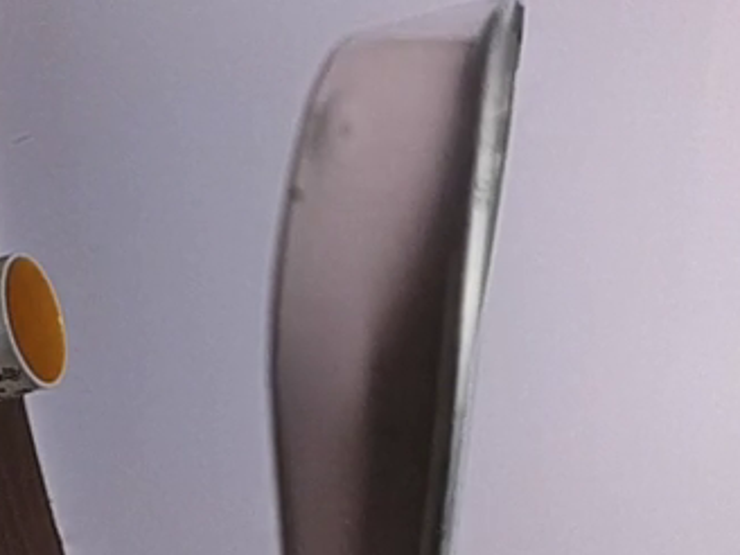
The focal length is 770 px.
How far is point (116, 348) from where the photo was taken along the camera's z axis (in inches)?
26.65

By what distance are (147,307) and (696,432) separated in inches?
20.86

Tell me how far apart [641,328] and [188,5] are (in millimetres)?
536

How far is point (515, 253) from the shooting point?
0.69 m

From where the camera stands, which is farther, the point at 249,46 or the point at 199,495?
the point at 249,46

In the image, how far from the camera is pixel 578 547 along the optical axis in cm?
66.7

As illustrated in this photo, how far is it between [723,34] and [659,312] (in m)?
0.30

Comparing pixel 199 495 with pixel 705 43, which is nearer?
pixel 199 495

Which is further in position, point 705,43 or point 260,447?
point 705,43

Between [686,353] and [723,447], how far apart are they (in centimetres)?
10.1

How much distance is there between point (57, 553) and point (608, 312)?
549mm

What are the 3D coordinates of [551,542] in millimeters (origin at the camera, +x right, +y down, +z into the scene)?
(170, 244, 667)

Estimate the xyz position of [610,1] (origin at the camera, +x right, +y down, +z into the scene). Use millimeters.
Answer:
(244, -281, 719)

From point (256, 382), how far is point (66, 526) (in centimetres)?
23.3

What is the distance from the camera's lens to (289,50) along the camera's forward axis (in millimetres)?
709

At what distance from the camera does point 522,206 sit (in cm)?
69.7

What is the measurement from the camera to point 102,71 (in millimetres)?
704

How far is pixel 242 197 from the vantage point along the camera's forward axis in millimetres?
693

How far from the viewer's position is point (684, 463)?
676 mm

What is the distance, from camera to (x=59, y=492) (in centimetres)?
66.2

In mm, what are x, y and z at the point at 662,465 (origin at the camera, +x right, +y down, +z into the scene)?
(278, 176, 676)
